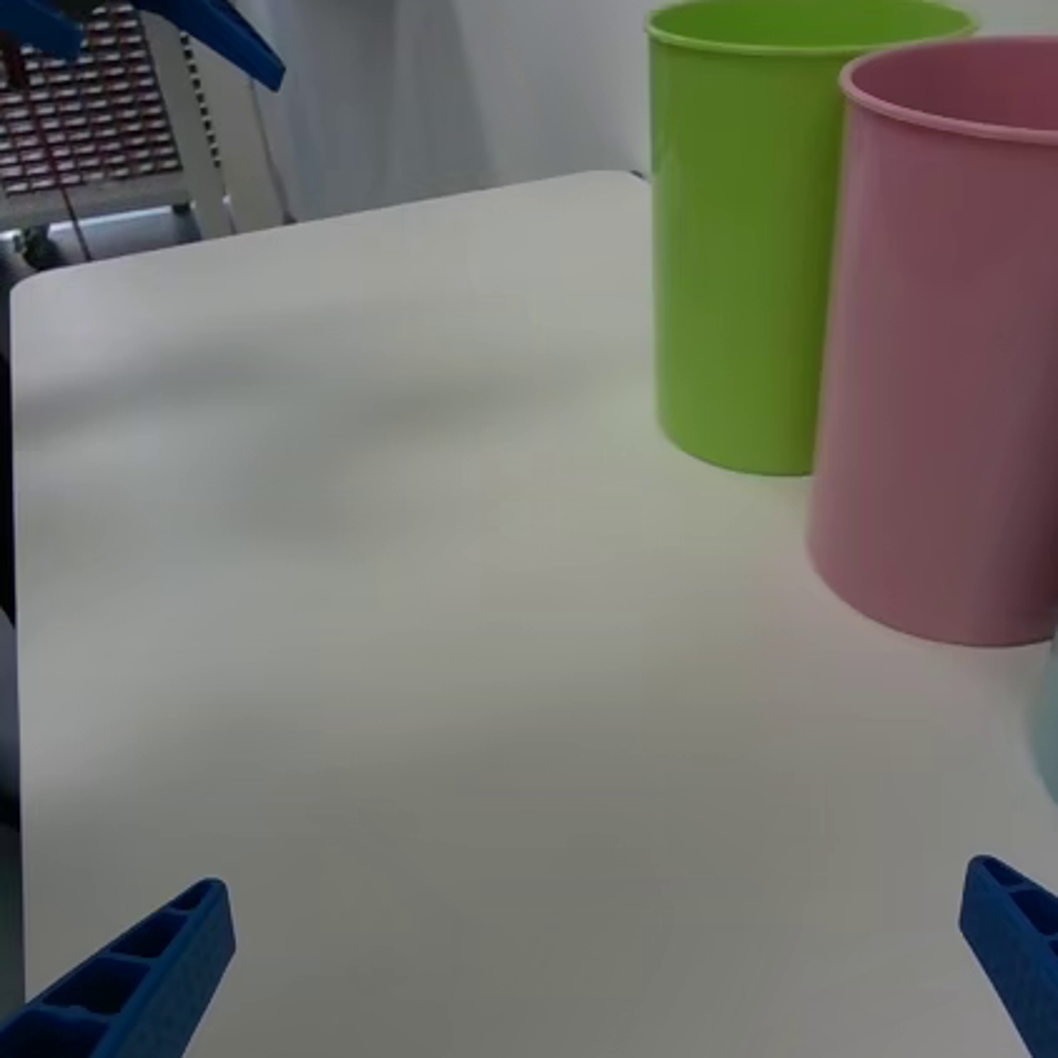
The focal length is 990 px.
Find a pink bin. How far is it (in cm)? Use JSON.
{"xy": [1004, 256], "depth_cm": 35.6}
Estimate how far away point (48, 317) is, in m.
0.823
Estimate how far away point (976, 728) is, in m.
0.426
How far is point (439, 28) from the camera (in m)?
1.414
